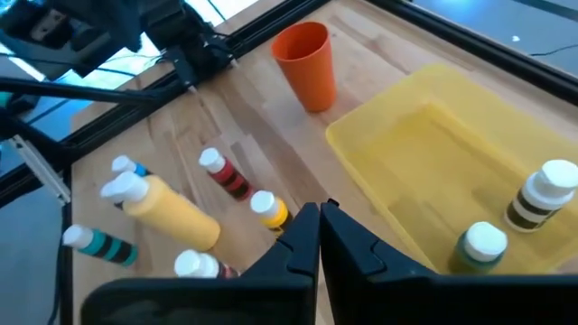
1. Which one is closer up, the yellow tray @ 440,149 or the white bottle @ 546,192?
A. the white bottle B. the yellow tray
A. the white bottle
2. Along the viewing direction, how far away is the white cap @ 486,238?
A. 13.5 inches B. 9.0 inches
B. 9.0 inches
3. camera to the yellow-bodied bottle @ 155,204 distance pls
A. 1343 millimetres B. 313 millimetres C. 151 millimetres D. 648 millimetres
B. 313 millimetres
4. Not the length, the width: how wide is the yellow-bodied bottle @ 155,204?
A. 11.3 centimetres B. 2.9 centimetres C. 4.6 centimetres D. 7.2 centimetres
C. 4.6 centimetres
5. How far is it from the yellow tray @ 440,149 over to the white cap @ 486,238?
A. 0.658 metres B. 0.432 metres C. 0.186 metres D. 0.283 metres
C. 0.186 metres
